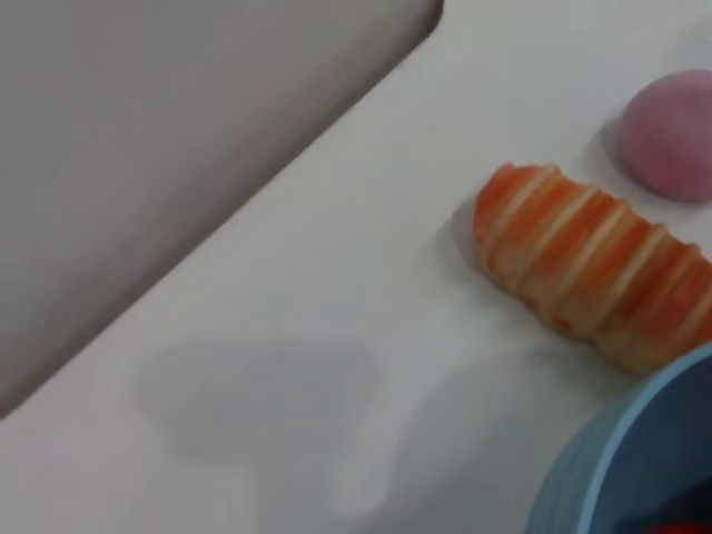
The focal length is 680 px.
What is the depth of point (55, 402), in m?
0.299
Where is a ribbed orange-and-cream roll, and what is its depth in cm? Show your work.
Pixel: (604, 275)
Opposite edges: (556, 329), (630, 209)
Size in pixels = sqrt((630 - 556)^2 + (329 - 209)^2) = 141 px
Real size: about 6.1 cm
Depth = focal length * real size / size in pixels = 680 * 6.1 / 141 = 29.4 cm
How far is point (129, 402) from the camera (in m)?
0.298
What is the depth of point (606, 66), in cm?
38.1
